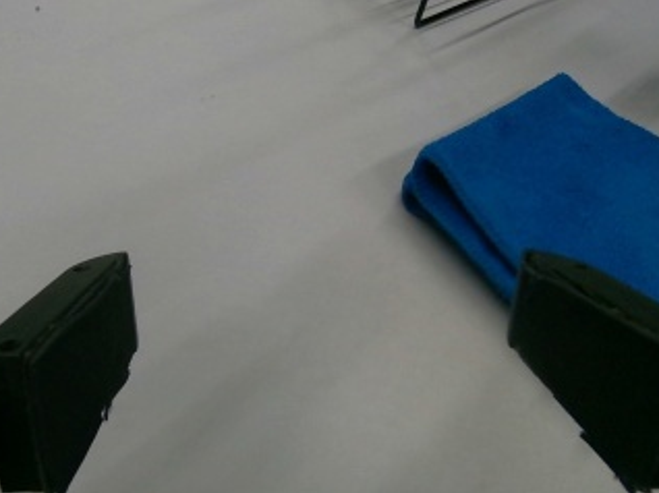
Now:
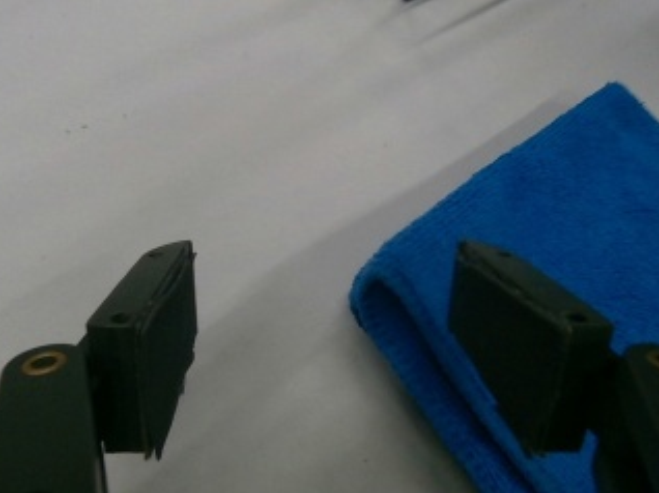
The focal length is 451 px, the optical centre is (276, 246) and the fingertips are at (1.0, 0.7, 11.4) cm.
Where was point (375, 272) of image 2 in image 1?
[424, 156]
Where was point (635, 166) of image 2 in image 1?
[578, 122]
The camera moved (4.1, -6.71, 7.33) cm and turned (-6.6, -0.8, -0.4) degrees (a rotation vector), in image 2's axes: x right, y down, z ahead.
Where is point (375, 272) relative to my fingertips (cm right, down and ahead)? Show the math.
Match in image 1: (424, 156)
Lens distortion: small
With the camera's turn undone = (424, 156) rotated by (6.6, 0.8, 0.4) degrees = (436, 101)
Shift in y = 101 - 272 = -171 px
Pixels from centre = 101 - 246 = -145 px
Depth = (focal length · move down - pixels from centre · move ahead) / shift = (451 · (-6.71) - (-145) · 7.33) / (-171) = (-3026.21 - (-1062.85)) / (-171) = -1963.36 / (-171) = 11.5 cm
Right of the camera = (x - centre x) · depth / focal length = (375 - 276) · 11.5 / 451 = 2.5 cm
Down from the camera = (y - centre y) · depth / focal length = (272 - 246) · 11.5 / 451 = 0.7 cm
From the fingertips = (right, down, depth) - fingertips = (2.5, 0.7, 11.5) - (1.0, 0.7, 11.4) = (1.5, 0.0, 0.1) cm
Would closing now pinch that exact spot? yes
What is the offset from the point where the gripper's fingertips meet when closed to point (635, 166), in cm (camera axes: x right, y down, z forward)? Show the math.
Match in image 1: (578, 122)
Lens distortion: small
With the camera's turn undone = (578, 122) rotated by (6.6, 0.8, 0.4) degrees = (601, 65)
Shift in y = 65 - 166 = -101 px
Pixels from centre = 65 - 246 = -181 px
Depth = (focal length · move down - pixels from centre · move ahead) / shift = (451 · (-6.71) - (-181) · 7.33) / (-101) = (-3026.21 - (-1326.73)) / (-101) = -1699.48 / (-101) = 16.8 cm
Right of the camera = (x - centre x) · depth / focal length = (635 - 276) · 16.8 / 451 = 13.4 cm
Down from the camera = (y - centre y) · depth / focal length = (166 - 246) · 16.8 / 451 = -3.0 cm
From the fingertips = (right, down, depth) - fingertips = (13.4, -3.0, 16.8) - (1.0, 0.7, 11.4) = (12.4, -3.7, 5.4) cm
Would closing now pinch that exact spot? no
